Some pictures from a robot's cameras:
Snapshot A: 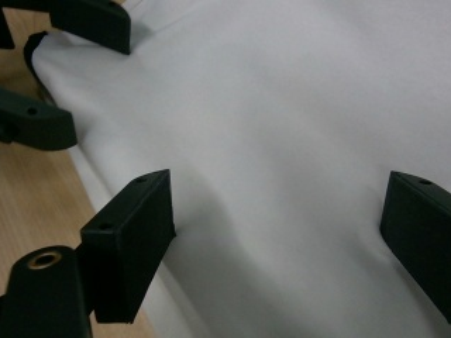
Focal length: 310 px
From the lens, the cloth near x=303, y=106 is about 12.3 centimeters away.
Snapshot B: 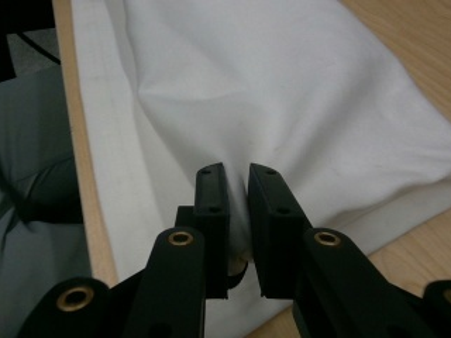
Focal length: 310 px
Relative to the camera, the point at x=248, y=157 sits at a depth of 12.5 centimeters.
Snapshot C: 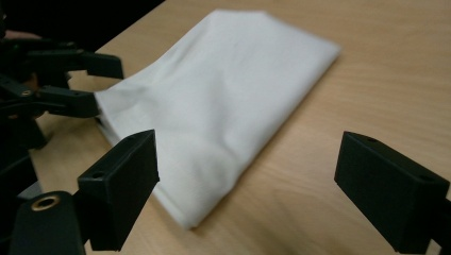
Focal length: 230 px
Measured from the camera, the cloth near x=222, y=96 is 19.2 centimeters away.
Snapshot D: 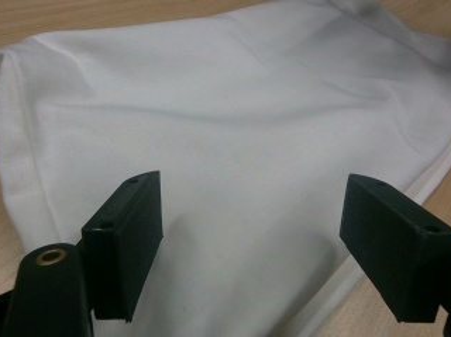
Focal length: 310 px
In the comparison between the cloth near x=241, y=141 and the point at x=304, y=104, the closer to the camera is the cloth near x=241, y=141.
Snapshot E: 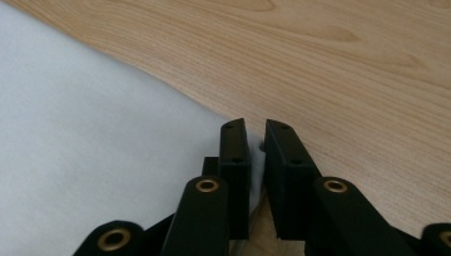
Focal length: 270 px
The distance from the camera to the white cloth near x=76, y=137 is 9.6 centimeters.
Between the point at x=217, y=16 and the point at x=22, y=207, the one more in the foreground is the point at x=22, y=207.
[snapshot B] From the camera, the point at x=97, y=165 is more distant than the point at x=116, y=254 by 2.8 centimeters.
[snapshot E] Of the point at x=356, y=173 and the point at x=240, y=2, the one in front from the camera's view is the point at x=356, y=173.
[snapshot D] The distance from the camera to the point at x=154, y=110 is 15.7 centimeters.
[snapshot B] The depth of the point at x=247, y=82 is 16.8 centimeters.
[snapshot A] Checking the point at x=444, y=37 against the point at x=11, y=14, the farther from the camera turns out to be the point at x=11, y=14.
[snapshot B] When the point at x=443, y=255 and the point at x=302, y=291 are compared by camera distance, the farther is the point at x=443, y=255.
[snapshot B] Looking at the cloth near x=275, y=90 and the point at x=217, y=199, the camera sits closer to the point at x=217, y=199.
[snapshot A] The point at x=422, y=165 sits 8.9 centimeters from the camera.
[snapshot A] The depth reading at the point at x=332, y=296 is 8.1 centimeters.
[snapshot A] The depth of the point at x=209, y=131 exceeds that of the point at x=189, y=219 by 2.1 centimeters.
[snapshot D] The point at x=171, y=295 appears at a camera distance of 10.5 centimeters.
